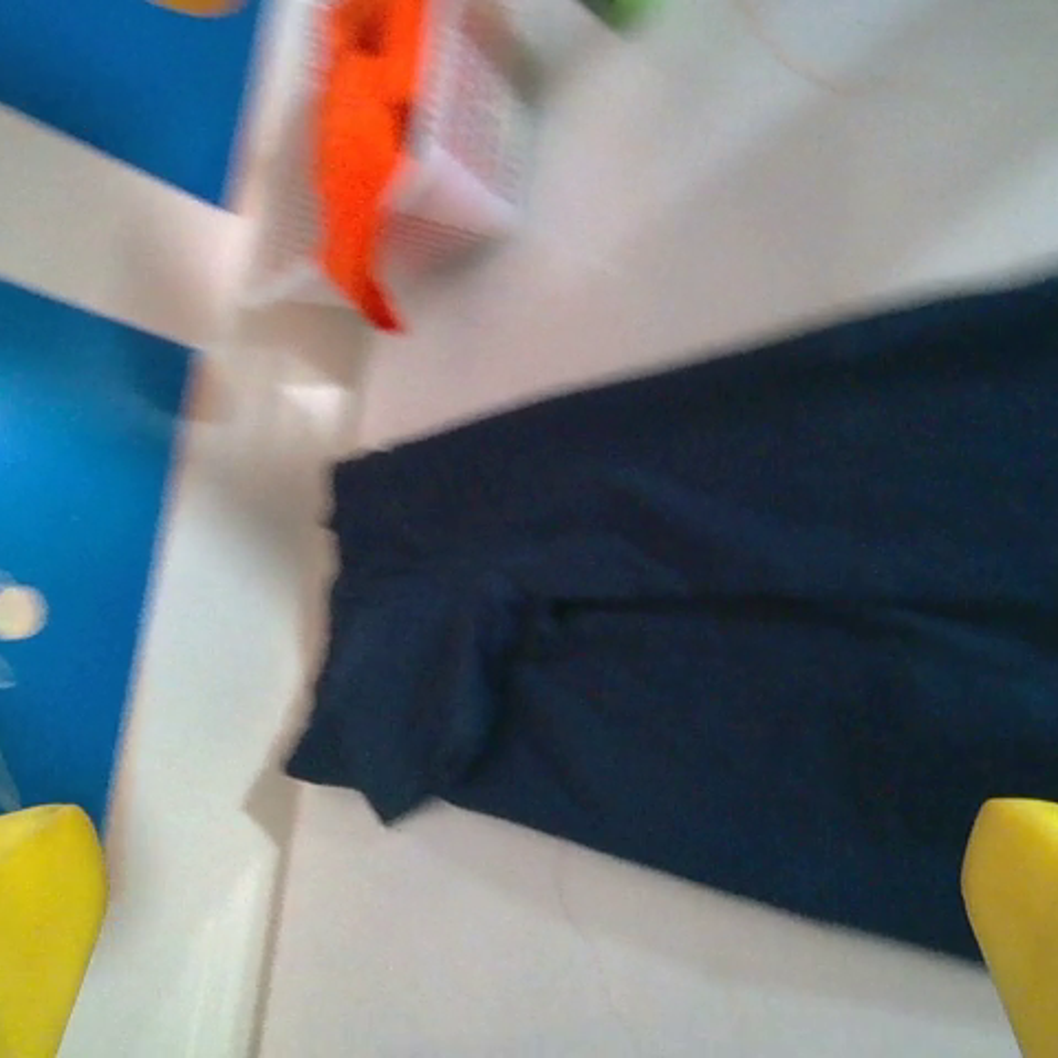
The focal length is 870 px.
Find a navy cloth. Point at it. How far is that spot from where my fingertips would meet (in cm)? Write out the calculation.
Where the fingertips would meet: at (531, 850), depth ~ 9.4 cm
Navy cloth: at (728, 622), depth ~ 39.9 cm
Ahead = object depth - fingertip depth = 39.9 - 9.4 = 30.5 cm
Right of the fingertips ~ 9.6 cm
Down from the fingertips ~ 0.9 cm
Straight-line distance = sqrt(ahead**2 + right**2 + down**2) = sqrt(30.5**2 + 9.6**2 + 0.9**2) = 32.0 cm
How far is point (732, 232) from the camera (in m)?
0.457
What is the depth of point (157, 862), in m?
0.618
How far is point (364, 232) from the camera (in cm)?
53.7
